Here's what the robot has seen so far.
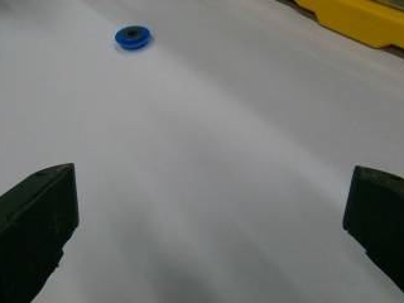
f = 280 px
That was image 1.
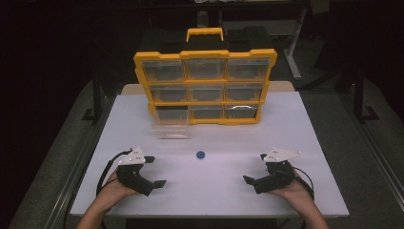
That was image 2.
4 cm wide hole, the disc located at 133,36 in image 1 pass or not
Yep.
